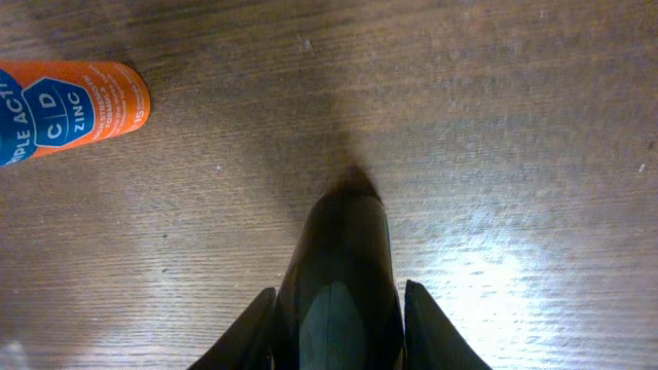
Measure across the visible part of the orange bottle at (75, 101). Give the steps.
True size ~ 2.8 cm
Endpoints: (75, 62), (75, 146)
Size in the image = 146 - 62 = 84 px
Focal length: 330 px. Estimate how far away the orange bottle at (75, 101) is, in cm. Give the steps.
Distance from the camera = focal length * true size / size in the image = 330 * 2.8 / 84 = 11.0 cm
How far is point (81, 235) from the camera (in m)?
0.17
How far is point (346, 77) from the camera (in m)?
0.12
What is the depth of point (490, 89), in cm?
12.0
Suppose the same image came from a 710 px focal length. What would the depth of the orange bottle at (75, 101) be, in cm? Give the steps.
Distance from the camera = focal length * true size / size in the image = 710 * 2.8 / 84 = 23.7 cm
